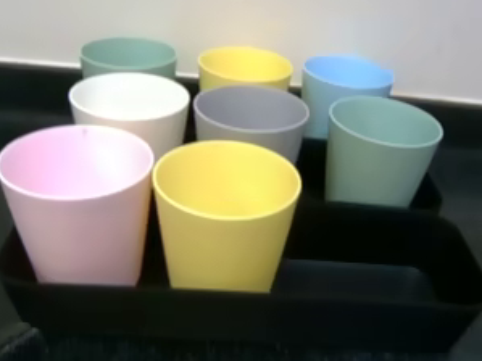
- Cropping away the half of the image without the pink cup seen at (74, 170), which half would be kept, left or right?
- Left
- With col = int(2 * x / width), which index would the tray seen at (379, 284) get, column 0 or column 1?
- Column 1
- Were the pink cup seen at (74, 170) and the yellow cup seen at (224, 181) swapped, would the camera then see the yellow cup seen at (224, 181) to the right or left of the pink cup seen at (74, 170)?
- Left
